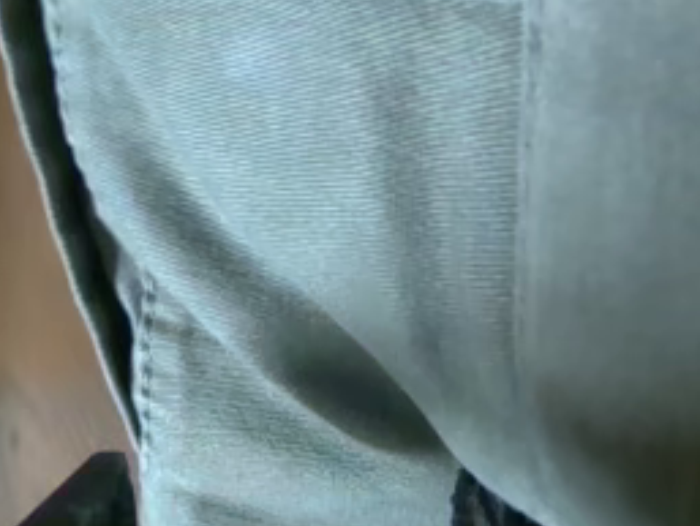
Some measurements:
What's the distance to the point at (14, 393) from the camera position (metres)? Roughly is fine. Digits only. 0.40
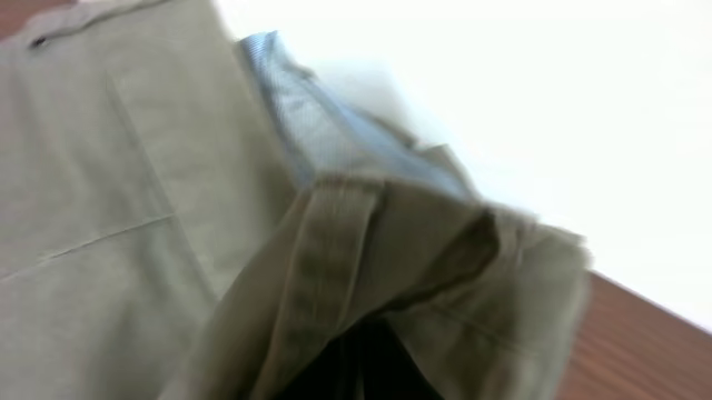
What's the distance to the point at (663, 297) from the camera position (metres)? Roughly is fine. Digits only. 0.21
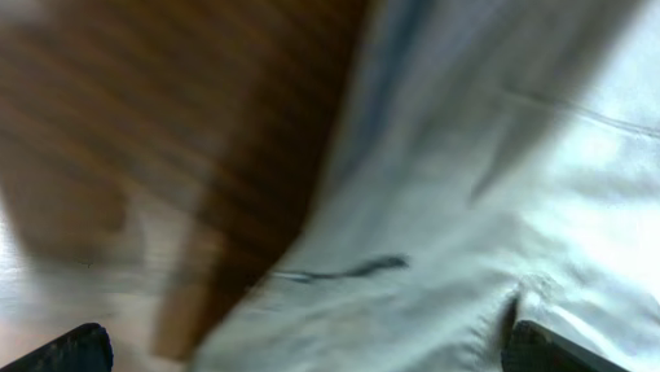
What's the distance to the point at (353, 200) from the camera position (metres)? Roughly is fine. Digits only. 0.13
